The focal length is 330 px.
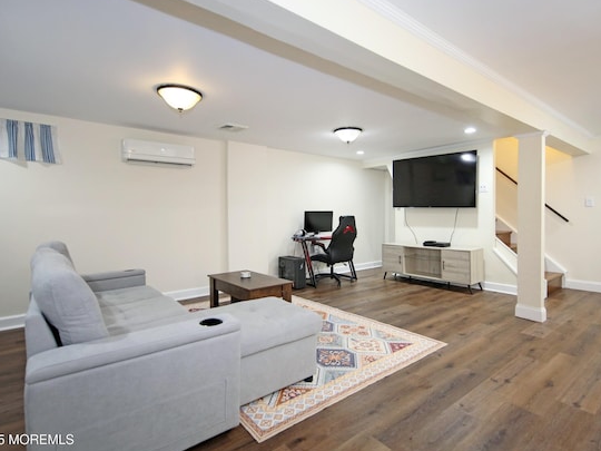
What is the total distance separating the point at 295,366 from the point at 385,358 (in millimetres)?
844

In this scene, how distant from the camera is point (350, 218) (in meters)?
5.17

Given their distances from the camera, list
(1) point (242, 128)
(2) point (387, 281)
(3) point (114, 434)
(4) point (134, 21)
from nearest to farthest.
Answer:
(3) point (114, 434)
(4) point (134, 21)
(1) point (242, 128)
(2) point (387, 281)

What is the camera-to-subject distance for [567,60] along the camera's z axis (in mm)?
2290

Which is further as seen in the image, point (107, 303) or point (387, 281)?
point (387, 281)

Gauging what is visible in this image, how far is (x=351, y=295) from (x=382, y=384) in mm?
2367

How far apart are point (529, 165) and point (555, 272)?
249 centimetres

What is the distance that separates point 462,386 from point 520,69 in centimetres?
237

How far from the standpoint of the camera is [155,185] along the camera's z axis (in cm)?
444

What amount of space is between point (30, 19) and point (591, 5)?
9.95 feet

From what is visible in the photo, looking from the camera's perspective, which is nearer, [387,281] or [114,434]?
[114,434]

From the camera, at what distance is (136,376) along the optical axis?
1.50 metres

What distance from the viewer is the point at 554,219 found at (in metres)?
4.97

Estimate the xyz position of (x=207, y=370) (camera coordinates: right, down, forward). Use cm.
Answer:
(-45, 71, 167)

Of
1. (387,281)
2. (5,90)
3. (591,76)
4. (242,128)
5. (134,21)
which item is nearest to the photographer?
(134,21)

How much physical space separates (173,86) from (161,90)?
10 centimetres

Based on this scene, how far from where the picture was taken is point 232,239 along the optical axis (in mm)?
4983

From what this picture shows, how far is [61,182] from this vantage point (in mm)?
3862

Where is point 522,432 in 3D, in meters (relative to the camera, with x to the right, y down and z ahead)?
(1.18, 1.10, 1.71)

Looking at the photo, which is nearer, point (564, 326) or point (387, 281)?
point (564, 326)

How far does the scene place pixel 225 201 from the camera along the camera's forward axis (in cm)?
502

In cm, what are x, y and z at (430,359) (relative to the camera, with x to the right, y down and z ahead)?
(103, 106, 258)

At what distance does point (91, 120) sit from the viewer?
3.98 m
